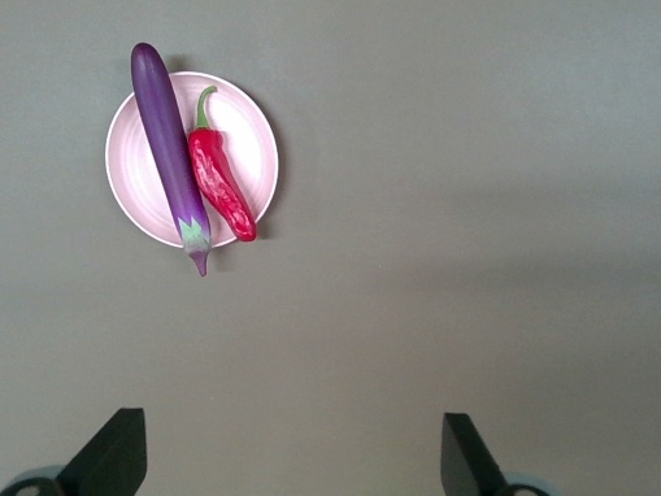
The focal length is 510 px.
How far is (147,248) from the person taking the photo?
61.3 cm

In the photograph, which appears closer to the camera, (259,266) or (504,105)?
(504,105)

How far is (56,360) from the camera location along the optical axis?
64.7 cm

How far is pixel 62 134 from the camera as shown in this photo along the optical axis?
587 mm

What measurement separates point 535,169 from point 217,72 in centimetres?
37.9

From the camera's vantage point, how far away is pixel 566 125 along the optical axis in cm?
56.7

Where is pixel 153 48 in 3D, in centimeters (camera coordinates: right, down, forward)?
(-18.1, -20.5, 51.4)

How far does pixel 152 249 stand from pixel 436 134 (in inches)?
14.38

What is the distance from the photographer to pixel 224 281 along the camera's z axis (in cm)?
61.8

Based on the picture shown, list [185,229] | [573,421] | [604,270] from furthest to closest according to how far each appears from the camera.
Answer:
[573,421] > [604,270] > [185,229]

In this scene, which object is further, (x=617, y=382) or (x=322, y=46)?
(x=617, y=382)

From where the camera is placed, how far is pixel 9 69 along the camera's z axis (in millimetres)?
573

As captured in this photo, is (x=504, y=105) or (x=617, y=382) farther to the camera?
(x=617, y=382)

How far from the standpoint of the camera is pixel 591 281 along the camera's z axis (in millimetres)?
603

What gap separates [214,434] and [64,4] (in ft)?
1.80

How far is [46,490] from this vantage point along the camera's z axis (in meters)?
0.10

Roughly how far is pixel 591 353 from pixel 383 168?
347mm

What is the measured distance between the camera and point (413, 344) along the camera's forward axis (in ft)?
2.06

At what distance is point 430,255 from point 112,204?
1.270ft

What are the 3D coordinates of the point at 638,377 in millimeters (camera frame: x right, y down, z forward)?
(385, 162, 626)

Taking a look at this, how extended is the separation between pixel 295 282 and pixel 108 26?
36.1 cm

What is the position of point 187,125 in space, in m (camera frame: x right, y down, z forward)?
(-0.163, -0.140, 0.574)

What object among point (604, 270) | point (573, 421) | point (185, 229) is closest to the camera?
point (185, 229)
